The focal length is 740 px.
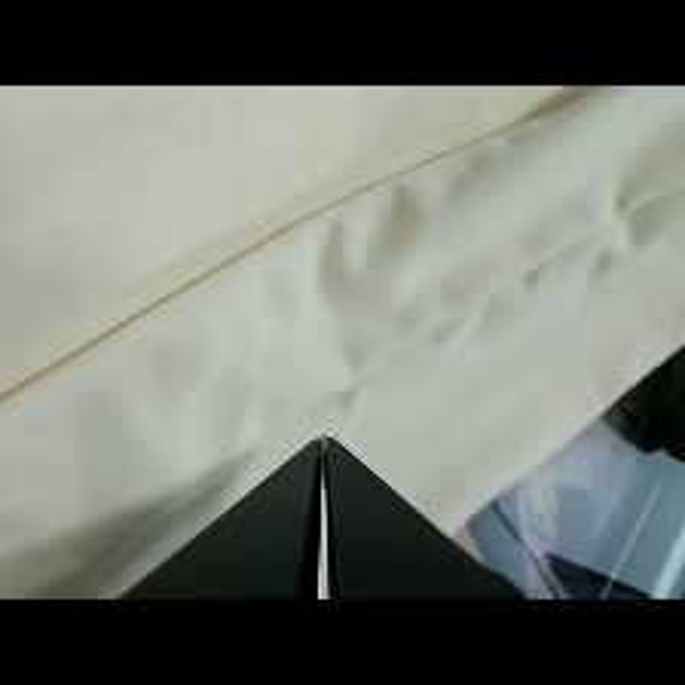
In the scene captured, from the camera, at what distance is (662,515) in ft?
1.92

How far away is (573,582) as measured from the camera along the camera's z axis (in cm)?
48.9

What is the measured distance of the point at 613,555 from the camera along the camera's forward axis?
0.54 metres

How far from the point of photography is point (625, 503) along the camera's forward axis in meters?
0.56

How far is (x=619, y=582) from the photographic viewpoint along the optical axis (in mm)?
540

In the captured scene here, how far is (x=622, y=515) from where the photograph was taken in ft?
1.81

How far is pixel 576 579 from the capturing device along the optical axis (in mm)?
492

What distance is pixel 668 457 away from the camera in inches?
24.24
